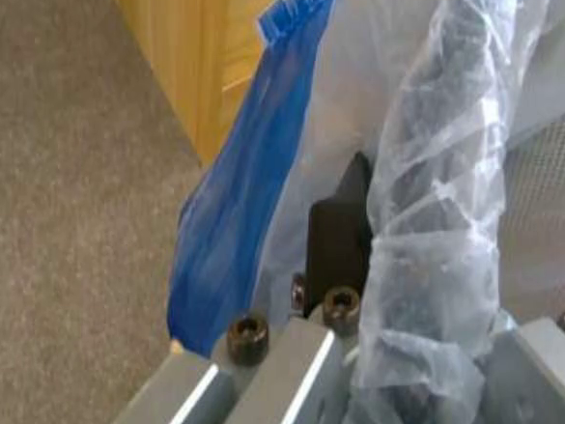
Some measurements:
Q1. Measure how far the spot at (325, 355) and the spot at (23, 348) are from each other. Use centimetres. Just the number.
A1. 44.0

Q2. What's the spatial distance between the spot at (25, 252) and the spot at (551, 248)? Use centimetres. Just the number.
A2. 46.2

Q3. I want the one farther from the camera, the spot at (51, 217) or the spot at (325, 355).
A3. spot at (51, 217)

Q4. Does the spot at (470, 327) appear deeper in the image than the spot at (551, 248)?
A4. No

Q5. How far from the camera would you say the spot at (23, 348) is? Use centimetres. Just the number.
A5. 45.1

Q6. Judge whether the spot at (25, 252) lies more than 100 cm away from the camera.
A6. No

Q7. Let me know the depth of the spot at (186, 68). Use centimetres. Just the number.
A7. 50.7

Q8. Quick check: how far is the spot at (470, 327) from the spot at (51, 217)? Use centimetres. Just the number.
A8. 49.0

